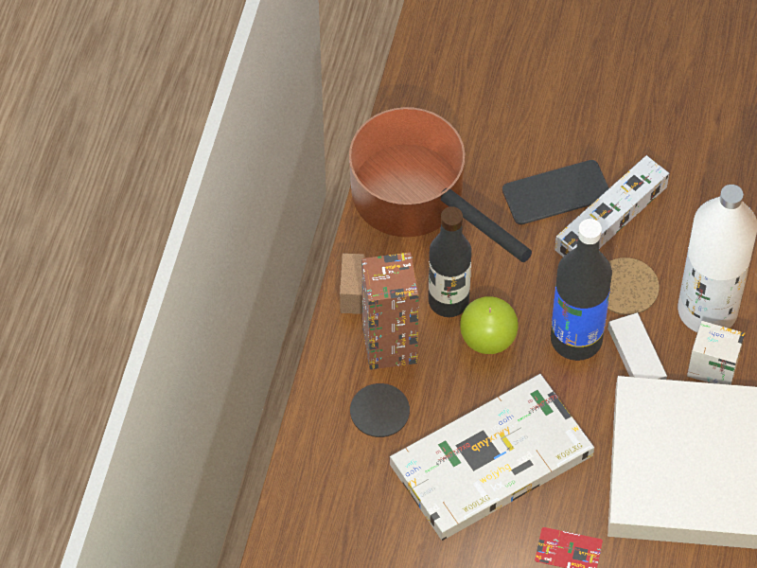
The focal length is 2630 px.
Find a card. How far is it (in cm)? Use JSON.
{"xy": [568, 549], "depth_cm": 364.0}
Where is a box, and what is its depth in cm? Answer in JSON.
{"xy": [390, 310], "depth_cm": 364.7}
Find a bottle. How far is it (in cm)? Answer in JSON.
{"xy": [581, 296], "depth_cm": 363.5}
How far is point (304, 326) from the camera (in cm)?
481.7
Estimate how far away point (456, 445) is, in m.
3.692
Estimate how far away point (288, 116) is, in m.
4.370
